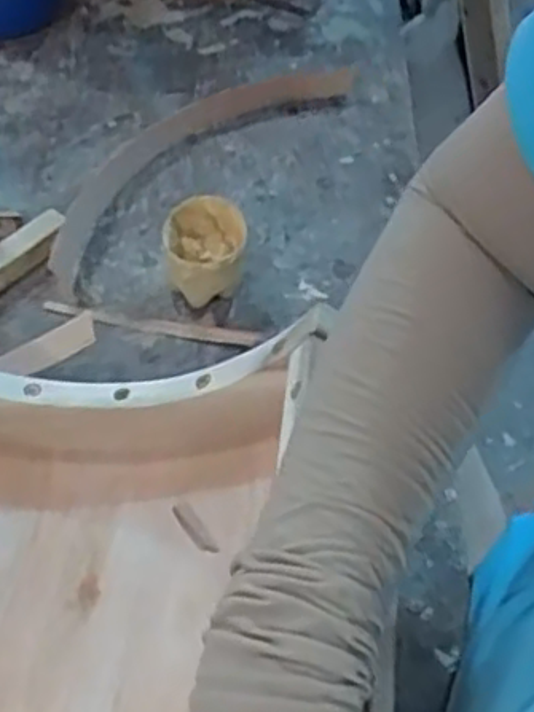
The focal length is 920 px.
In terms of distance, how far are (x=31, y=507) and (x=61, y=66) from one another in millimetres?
469

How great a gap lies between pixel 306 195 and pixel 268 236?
59mm

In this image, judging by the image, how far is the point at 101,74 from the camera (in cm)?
82.2

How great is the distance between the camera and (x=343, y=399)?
1.109 ft

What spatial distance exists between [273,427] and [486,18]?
3.987 feet

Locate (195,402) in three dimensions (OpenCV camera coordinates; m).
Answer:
(-0.039, 0.025, 0.498)

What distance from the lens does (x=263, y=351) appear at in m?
0.471

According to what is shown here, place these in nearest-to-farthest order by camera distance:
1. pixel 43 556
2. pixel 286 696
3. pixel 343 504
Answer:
pixel 286 696, pixel 343 504, pixel 43 556

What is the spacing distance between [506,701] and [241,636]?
0.123m

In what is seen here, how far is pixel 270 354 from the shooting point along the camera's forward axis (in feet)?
1.538

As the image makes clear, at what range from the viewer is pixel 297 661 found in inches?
11.25

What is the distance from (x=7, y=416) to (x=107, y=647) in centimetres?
14.9

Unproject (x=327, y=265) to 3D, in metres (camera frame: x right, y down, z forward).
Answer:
(0.044, -0.067, 0.679)

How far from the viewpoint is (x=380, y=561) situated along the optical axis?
313 mm

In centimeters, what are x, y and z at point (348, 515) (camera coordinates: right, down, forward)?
(2.7, 5.4, 31.3)

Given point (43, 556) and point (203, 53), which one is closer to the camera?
point (43, 556)

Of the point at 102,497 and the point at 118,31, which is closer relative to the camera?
the point at 102,497

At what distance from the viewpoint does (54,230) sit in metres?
0.661

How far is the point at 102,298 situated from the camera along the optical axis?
2.106 ft

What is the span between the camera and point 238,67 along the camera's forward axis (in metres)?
0.841

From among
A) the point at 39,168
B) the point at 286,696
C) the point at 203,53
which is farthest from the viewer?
the point at 203,53

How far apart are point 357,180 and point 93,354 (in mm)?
274

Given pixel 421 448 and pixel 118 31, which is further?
pixel 118 31
